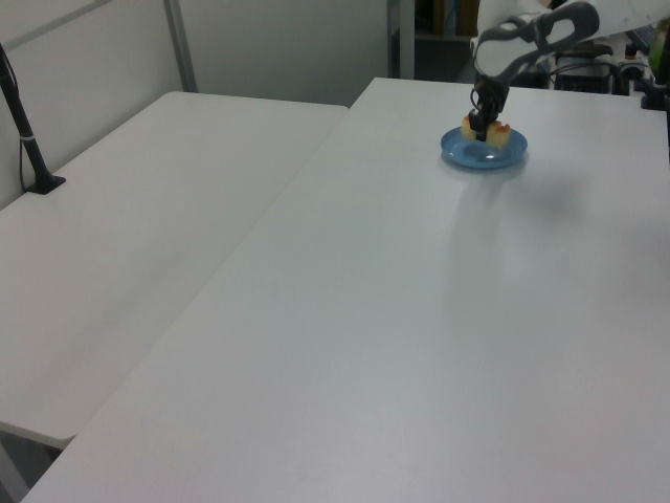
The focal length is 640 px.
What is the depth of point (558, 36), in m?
1.061
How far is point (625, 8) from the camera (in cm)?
98.8
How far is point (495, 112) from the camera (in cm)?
144.6
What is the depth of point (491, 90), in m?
1.354
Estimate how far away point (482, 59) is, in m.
1.186
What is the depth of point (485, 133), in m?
1.450
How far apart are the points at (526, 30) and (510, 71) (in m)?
0.084
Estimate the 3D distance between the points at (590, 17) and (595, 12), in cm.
1.0
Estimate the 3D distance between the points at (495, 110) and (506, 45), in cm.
31.0
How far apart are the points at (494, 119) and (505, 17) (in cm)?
28.3
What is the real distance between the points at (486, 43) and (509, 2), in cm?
11.0
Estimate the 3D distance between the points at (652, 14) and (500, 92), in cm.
41.1
